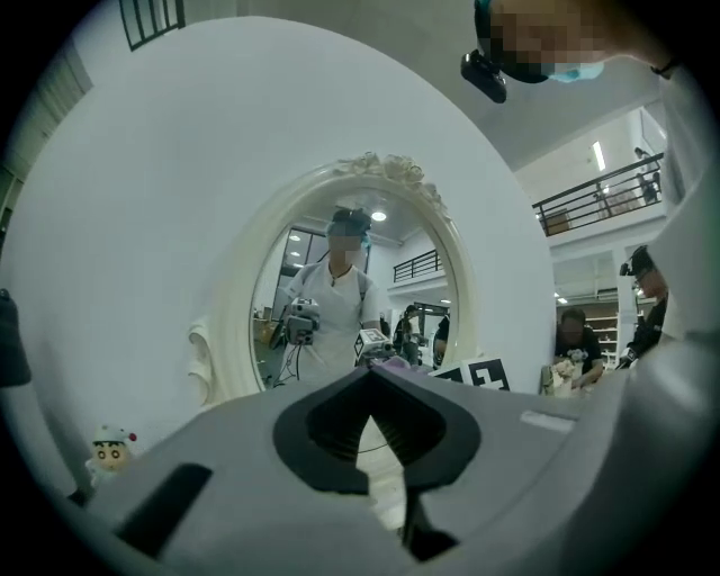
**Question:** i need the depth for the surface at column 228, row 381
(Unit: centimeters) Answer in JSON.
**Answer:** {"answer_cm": 19}

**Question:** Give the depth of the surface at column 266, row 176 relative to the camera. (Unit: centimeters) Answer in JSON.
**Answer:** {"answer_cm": 25}

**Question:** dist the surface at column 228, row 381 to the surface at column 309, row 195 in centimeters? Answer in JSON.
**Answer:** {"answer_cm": 33}

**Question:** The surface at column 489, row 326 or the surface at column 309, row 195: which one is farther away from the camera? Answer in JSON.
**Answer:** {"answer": "surface at column 489, row 326"}

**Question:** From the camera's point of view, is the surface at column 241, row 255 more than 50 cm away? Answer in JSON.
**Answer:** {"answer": false}

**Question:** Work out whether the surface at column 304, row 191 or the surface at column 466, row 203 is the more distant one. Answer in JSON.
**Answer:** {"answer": "surface at column 466, row 203"}

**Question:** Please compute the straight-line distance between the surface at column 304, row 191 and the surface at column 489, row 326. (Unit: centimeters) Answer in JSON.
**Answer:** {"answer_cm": 58}

